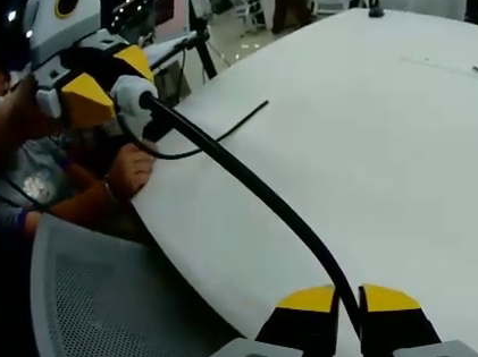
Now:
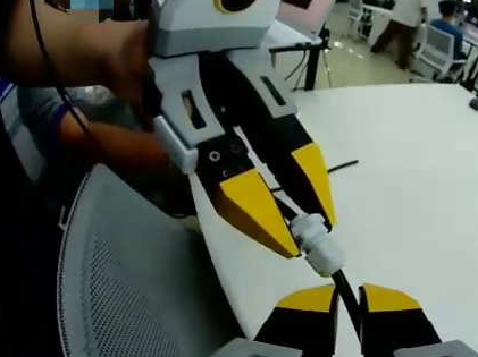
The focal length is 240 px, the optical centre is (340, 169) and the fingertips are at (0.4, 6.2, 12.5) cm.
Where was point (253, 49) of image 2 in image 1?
[94, 33]
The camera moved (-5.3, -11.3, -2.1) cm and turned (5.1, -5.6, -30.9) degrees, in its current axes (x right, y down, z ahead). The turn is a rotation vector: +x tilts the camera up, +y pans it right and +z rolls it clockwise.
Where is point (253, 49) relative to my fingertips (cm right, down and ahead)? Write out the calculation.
Same point in image 1: (94, 33)
Lens distortion: too large to triangulate
Estimated depth: about 13.9 cm
Right of the camera: about -5.8 cm
Down from the camera: about -8.1 cm
From the fingertips = (right, down, depth) - fingertips = (-5.8, -8.1, 13.9) - (0.4, 6.2, 12.5) = (-6.2, -14.3, 1.4) cm
Between the fingers? no
